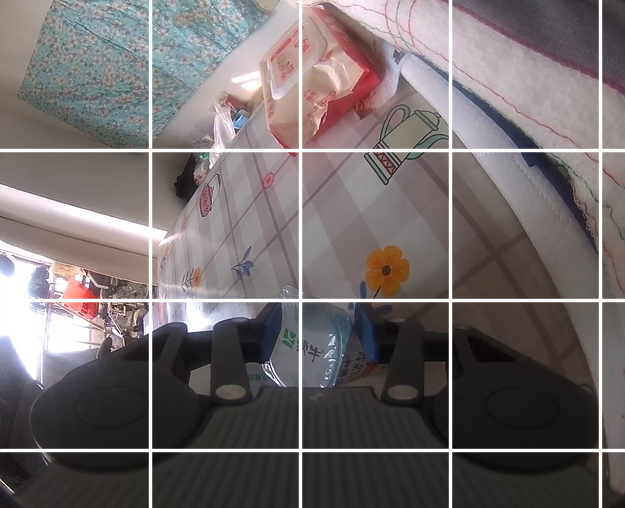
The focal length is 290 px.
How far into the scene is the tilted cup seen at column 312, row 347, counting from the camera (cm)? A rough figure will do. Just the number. 12
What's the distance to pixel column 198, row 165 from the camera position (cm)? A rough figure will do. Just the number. 168
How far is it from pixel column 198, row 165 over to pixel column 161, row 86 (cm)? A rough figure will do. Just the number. 56
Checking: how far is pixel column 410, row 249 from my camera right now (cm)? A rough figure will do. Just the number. 18
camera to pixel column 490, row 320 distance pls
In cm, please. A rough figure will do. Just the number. 13
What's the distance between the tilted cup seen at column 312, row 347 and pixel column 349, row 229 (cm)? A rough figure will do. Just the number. 12
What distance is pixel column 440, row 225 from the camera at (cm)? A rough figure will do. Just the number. 17
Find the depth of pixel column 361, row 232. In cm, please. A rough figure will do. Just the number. 21
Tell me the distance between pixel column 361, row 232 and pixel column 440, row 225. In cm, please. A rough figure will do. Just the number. 6
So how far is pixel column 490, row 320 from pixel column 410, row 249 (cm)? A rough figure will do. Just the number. 7
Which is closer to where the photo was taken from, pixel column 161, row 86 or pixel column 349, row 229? pixel column 349, row 229
